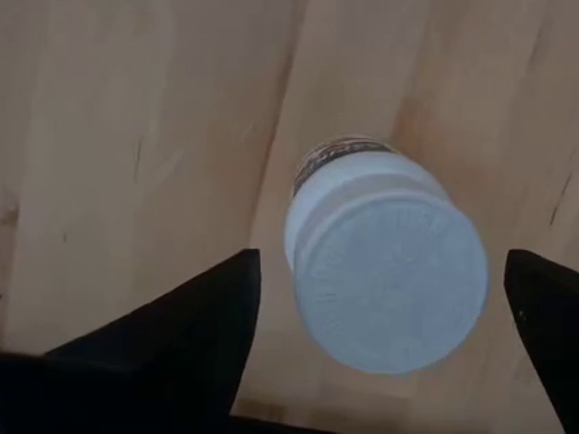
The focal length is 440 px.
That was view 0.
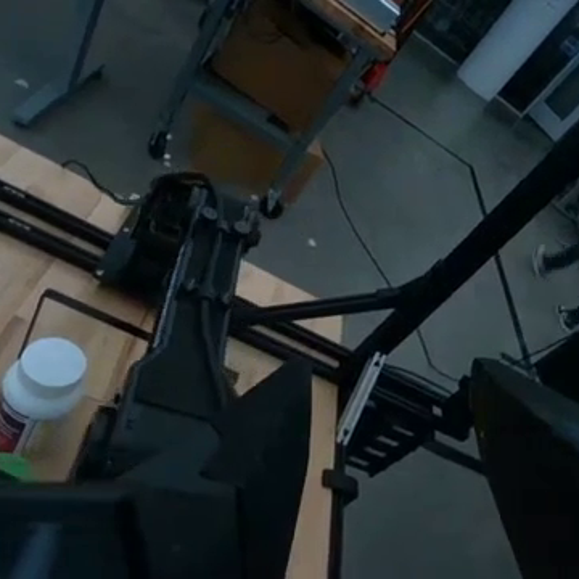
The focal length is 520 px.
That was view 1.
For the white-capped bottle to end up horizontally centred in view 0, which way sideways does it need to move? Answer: Left.
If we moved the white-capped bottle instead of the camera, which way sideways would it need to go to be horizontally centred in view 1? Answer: Right.
